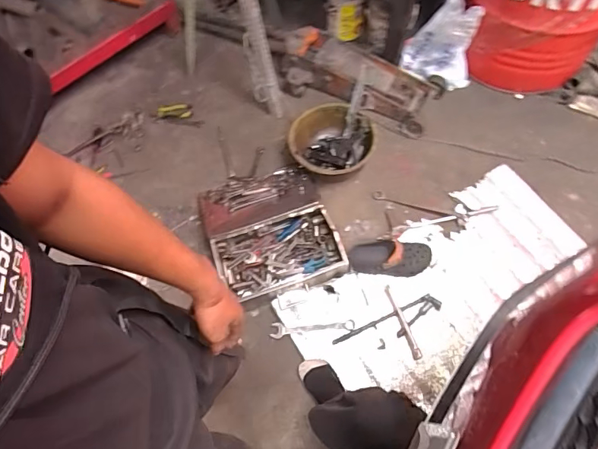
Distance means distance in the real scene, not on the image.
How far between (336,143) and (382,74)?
32.7cm

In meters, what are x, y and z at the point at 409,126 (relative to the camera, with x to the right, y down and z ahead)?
(0.433, -0.383, 1.742)

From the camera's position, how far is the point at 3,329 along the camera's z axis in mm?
209

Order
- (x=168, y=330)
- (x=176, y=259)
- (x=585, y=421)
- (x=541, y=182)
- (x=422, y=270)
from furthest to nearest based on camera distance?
(x=541, y=182) → (x=422, y=270) → (x=168, y=330) → (x=176, y=259) → (x=585, y=421)

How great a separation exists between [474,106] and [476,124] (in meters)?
0.09

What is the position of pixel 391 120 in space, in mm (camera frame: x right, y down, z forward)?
(367, -410, 1753)

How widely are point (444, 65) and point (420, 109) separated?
0.27m

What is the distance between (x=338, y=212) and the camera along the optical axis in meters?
1.63

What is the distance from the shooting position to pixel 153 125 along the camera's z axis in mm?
1843

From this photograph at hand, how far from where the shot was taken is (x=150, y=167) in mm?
1750

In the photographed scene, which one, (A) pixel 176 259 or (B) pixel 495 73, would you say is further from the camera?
(B) pixel 495 73

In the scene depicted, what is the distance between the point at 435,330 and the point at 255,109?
110.6cm

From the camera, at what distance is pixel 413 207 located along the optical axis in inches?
63.56

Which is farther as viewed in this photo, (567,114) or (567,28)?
(567,114)

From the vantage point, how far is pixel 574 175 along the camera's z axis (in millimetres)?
1641

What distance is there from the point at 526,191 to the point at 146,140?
1.48 meters

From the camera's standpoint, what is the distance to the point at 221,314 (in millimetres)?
596

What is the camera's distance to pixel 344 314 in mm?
1420

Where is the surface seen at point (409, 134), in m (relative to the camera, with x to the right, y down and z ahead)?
(0.436, -0.354, 1.742)

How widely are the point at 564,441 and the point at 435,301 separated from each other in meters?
1.06

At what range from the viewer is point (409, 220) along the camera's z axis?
62.45 inches

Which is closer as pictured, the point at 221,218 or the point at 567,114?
the point at 221,218

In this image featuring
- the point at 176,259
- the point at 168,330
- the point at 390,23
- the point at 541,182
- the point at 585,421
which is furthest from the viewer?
the point at 390,23
